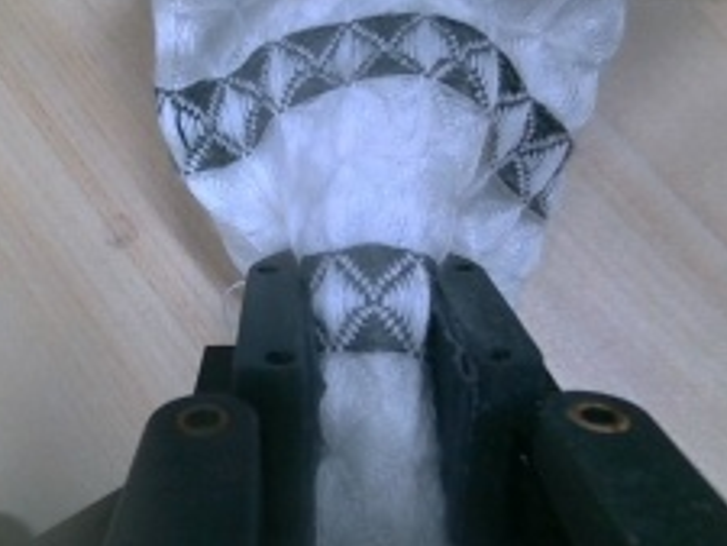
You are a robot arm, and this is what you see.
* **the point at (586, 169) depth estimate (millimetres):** 129
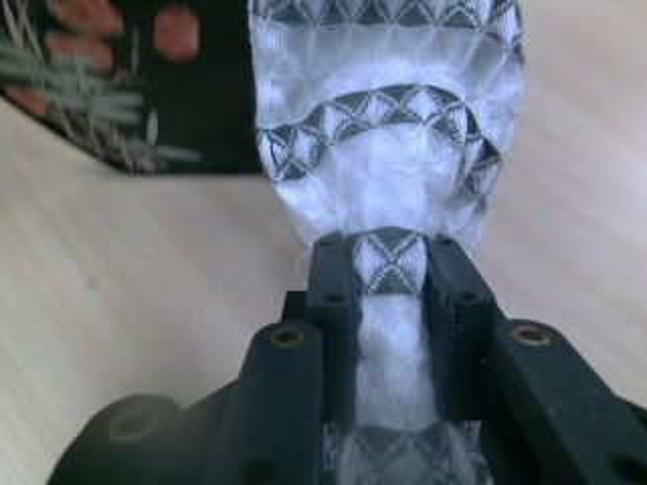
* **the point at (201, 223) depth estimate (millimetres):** 214
